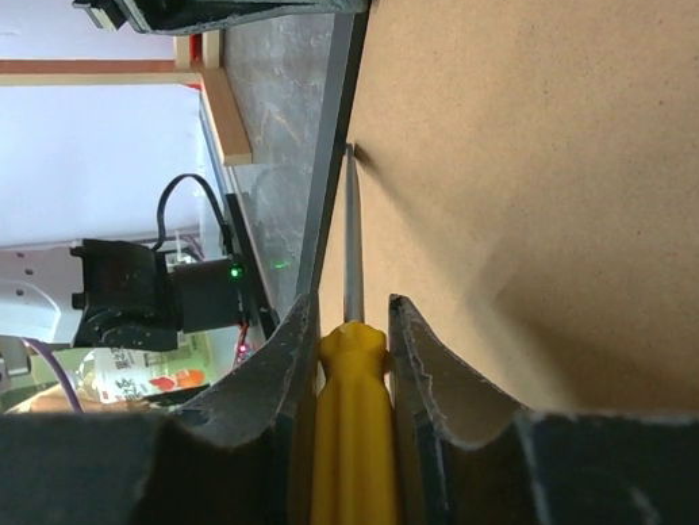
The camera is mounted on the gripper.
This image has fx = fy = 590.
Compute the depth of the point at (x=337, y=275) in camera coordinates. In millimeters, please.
Looks like 262 mm.
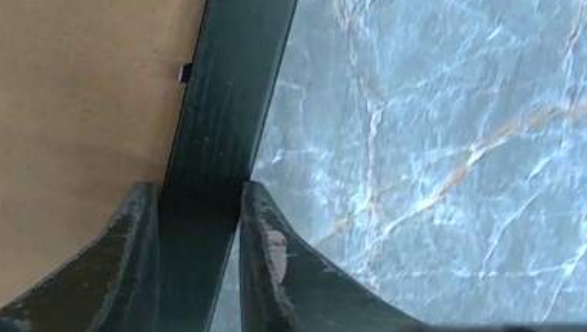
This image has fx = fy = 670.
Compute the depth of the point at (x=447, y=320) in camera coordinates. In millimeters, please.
Looks like 193 mm.
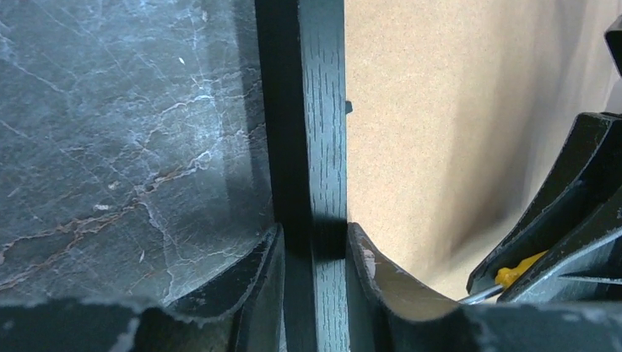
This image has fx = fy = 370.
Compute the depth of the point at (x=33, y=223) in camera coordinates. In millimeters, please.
Looks like 102 mm.
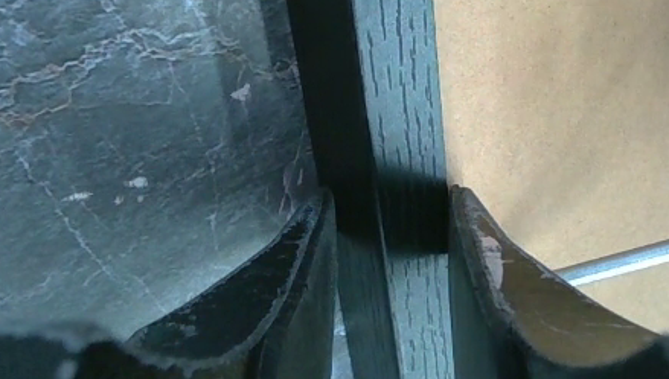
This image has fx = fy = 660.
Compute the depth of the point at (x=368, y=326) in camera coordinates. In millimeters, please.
Looks like 159 mm.
